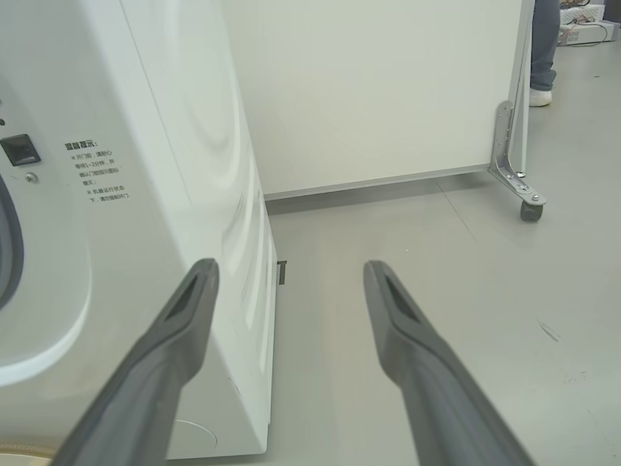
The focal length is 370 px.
From the viewpoint of this shot, is pixel <213, 86> under 37 inches away?
A) No
B) Yes
B
From the viewpoint of this shot, is pixel <117, 121> under 4.9 inches away?
A) No
B) Yes
A
From the viewpoint of this shot, is pixel <297, 421> under 50 inches away?
A) Yes
B) No
A
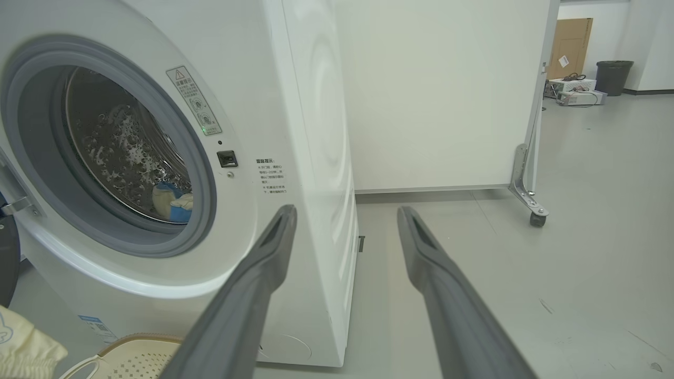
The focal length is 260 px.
From the viewpoint of this shot, is pixel <461, 295> under 1.8 inches away?
A) No
B) Yes
A
From the viewpoint of this shot, is pixel <167, 231> under 8 inches away?
A) No
B) Yes
A
From the viewpoint of this shot, is pixel <592, 277> under 10 inches away?
A) Yes
B) No
B
